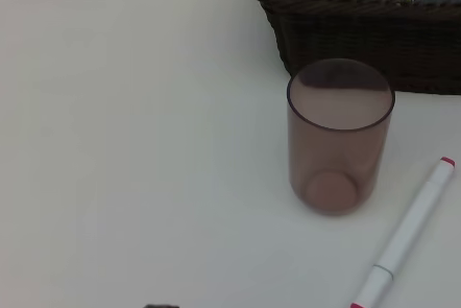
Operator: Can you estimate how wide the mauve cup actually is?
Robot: ~6.4 centimeters
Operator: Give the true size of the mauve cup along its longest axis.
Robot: ~11.1 centimeters
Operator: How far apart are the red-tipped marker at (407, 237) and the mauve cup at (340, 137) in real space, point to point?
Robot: ~9.6 centimeters
